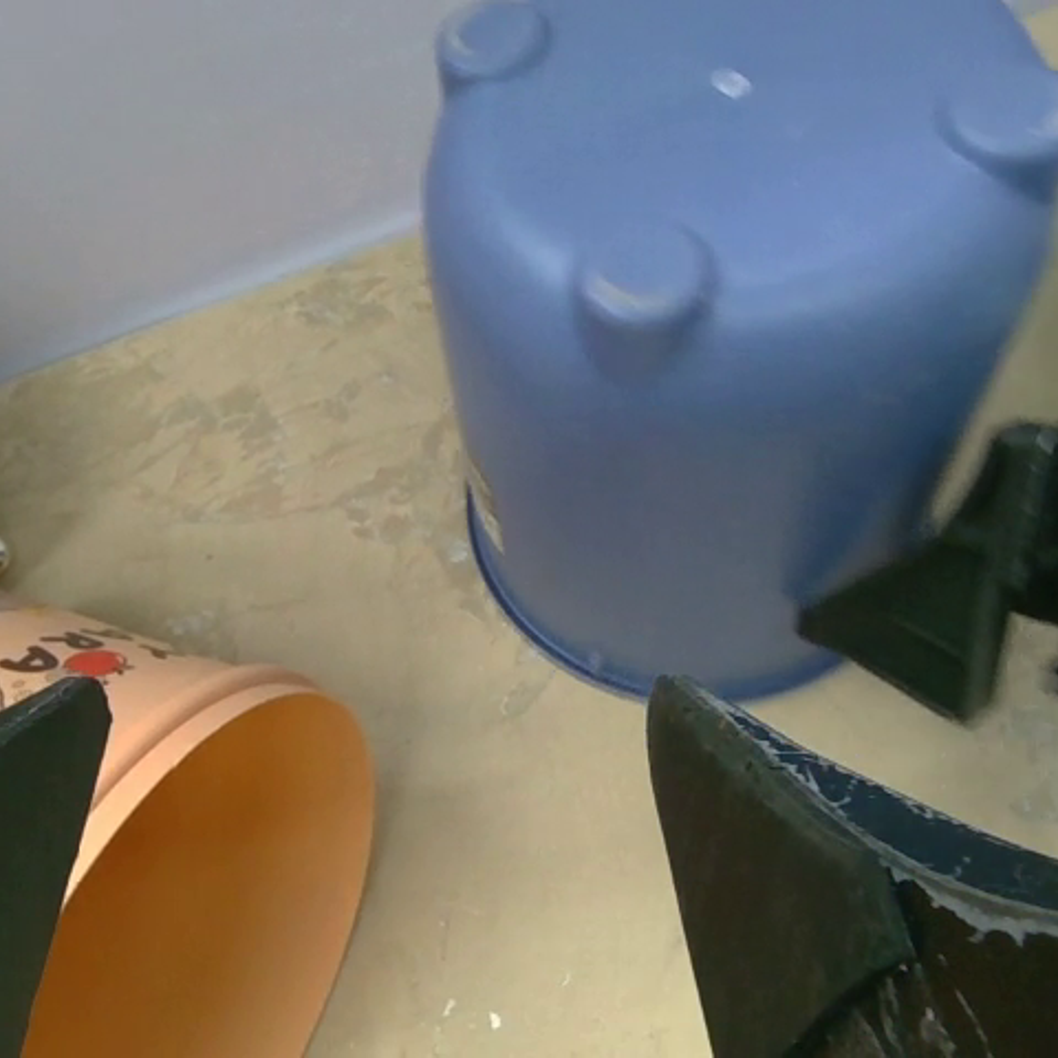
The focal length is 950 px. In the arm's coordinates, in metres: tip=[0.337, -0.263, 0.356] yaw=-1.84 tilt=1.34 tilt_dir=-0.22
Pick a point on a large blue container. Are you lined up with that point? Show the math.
Large blue container: pixel (741, 177)
Spot straight below the gripper: (551, 925)
Offset right in the picture ≈ 0.086 m
Offset up in the picture ≈ 0.170 m
Picture right, in the arm's axes = (cos(yaw), sin(yaw)) = (cos(-1.84), sin(-1.84)) = (-0.266, -0.964)
Picture up, in the arm's axes = (-sin(yaw), cos(yaw)) = (0.964, -0.266)
Move = offset right × picture right + offset up × picture up = 0.086 × (-0.266, -0.964) + 0.170 × (0.964, -0.266) = (0.141, -0.128) m
Goal = tip + move = (0.337, -0.263) + (0.141, -0.128) = (0.478, -0.391) m
Length of the move = √(0.141² + (-0.128)²) = 0.190 m
Lined up (within 0.02 m)? 0.190 ≥ 0.02, so no
